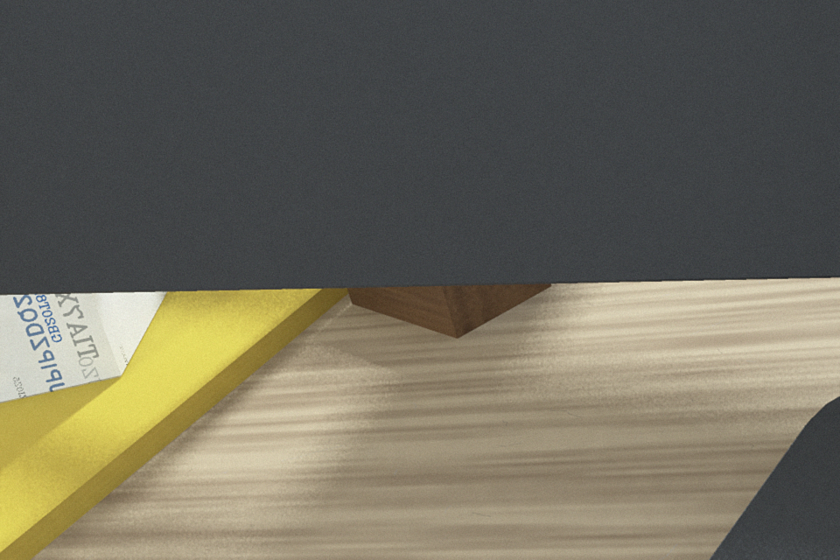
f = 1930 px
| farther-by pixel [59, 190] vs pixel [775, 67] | 11 centimeters. |
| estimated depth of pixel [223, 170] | 43 centimeters. |
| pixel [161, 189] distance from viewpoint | 44 centimeters. |
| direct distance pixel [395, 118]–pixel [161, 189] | 7 centimeters. |
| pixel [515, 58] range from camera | 37 centimeters. |
